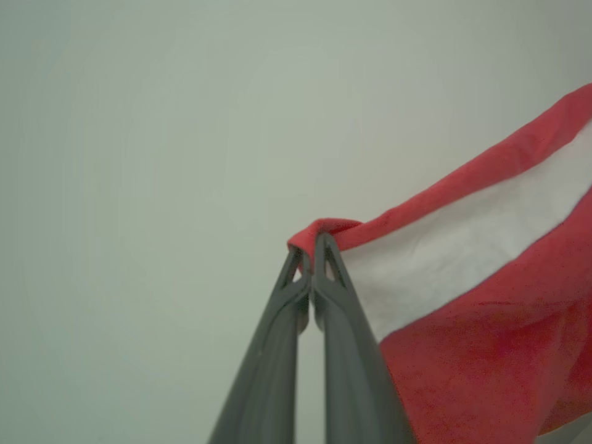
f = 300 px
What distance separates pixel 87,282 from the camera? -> 35.1cm
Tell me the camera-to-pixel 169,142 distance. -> 37.9cm
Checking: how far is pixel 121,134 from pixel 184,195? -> 10.5cm
